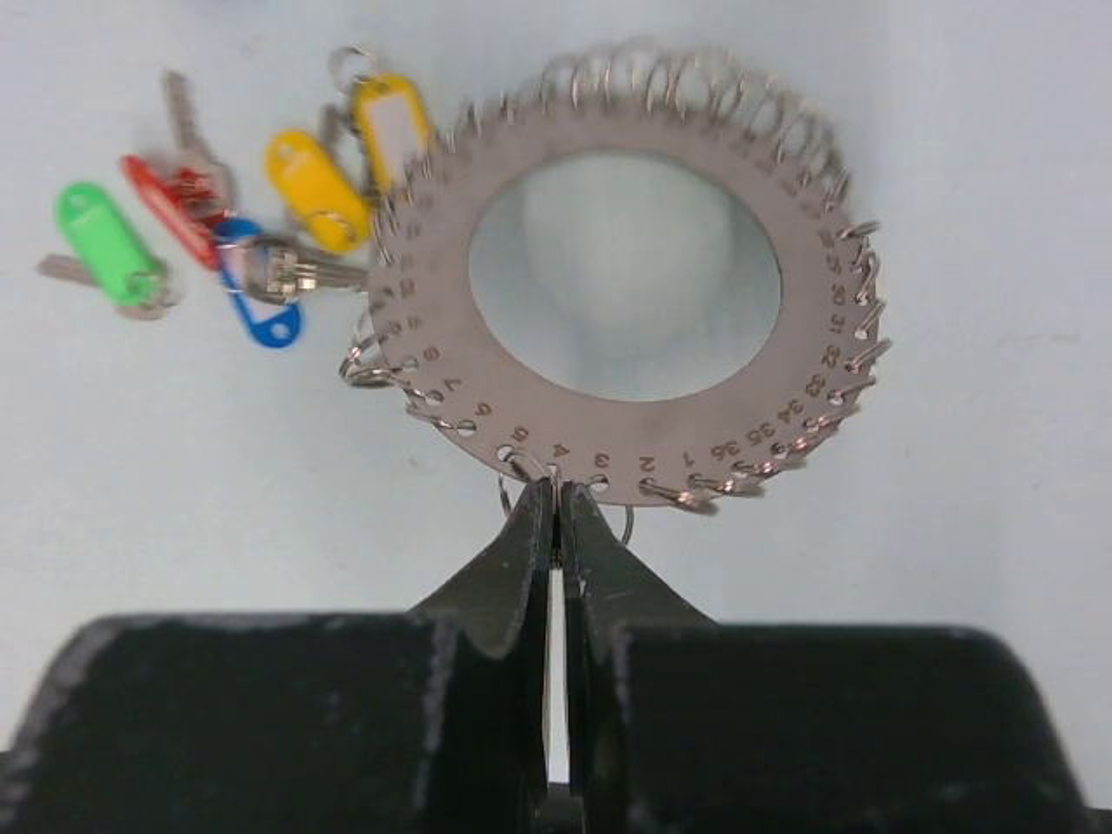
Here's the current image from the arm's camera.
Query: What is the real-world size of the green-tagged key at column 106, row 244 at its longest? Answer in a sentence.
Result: The longest measurement of the green-tagged key at column 106, row 244 is around 5.0 cm.
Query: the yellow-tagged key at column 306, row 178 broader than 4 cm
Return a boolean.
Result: false
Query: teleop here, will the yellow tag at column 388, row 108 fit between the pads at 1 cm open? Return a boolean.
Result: false
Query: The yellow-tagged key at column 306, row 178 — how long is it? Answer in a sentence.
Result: Lengthwise, the yellow-tagged key at column 306, row 178 comes in at around 4.6 cm.
